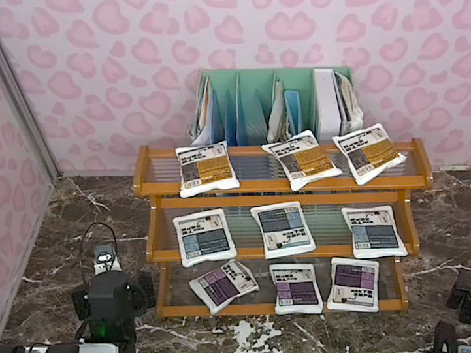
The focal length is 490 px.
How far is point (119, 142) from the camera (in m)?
1.210
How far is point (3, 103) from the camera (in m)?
1.063
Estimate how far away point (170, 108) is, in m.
1.140
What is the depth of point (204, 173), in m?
0.805
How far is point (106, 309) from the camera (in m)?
0.734
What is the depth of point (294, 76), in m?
1.060
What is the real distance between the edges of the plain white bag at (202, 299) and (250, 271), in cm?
11.4
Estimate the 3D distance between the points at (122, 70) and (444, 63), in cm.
69.7
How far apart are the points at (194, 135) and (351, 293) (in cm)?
44.0
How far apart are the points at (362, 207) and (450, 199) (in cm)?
35.3
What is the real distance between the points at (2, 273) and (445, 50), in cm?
106.7
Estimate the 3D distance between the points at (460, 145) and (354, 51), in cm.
39.9
